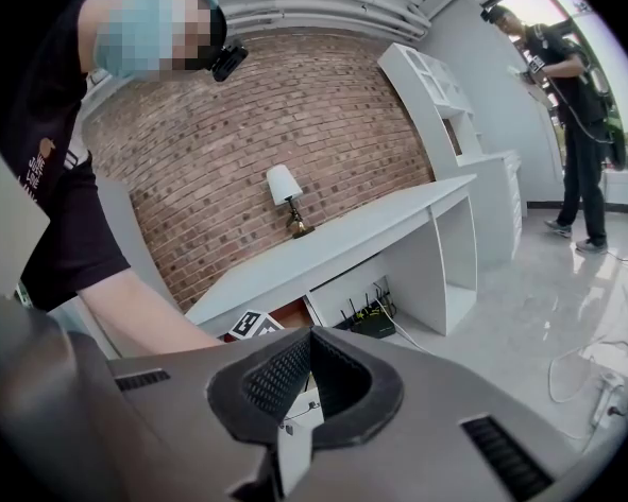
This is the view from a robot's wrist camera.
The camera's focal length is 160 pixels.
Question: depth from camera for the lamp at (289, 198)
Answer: 820mm

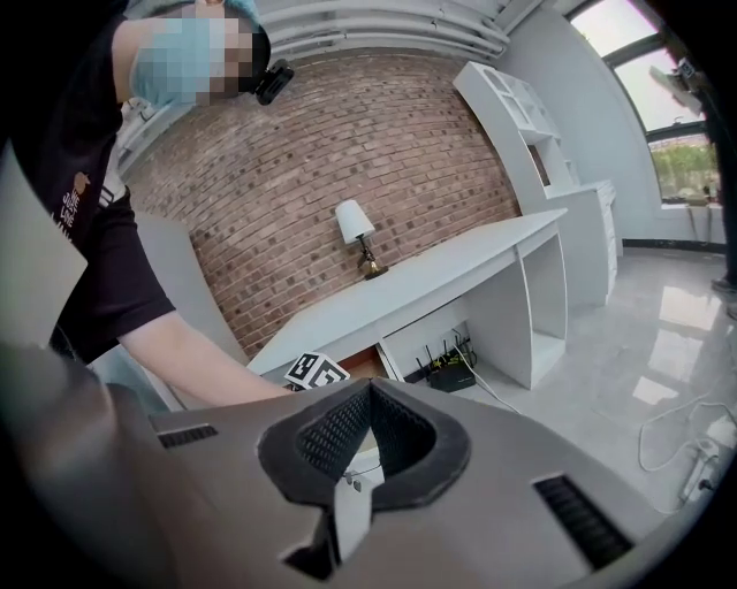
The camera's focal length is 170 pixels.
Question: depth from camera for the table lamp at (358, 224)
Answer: 778mm

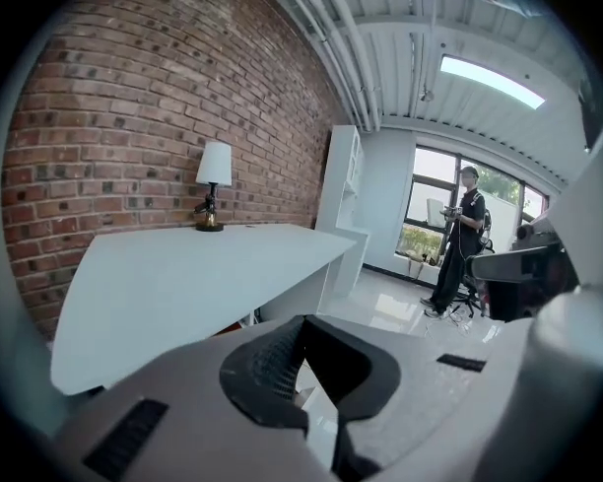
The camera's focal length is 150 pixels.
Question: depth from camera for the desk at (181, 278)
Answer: 259mm

